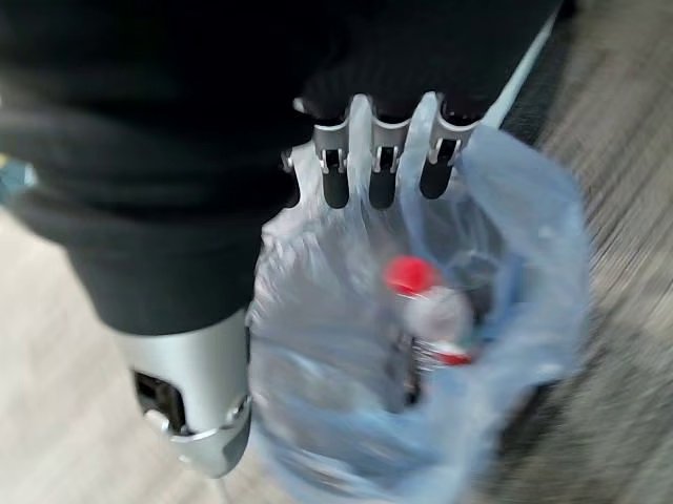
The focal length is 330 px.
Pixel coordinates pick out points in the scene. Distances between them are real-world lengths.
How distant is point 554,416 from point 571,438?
21mm

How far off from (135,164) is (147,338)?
10.1 cm

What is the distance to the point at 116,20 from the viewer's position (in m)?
0.064

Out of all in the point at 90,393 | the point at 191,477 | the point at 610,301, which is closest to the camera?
the point at 610,301

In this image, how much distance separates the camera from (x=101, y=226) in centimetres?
9.8

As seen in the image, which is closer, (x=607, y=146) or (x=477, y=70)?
(x=477, y=70)

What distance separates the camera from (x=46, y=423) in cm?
67.4

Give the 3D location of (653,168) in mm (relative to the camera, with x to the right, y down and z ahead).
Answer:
(394, -117, 385)

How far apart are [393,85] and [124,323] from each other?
0.131 m

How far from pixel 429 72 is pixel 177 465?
571mm

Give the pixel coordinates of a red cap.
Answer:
(411, 276)

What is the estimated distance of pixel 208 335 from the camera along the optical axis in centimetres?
14.5

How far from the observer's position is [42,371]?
782mm

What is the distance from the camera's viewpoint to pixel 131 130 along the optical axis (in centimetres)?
5.6

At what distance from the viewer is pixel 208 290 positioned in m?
0.131

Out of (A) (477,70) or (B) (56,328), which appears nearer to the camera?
(A) (477,70)

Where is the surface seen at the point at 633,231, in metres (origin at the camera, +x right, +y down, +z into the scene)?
(0.345, -0.039, 0.361)

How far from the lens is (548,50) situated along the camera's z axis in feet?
1.813
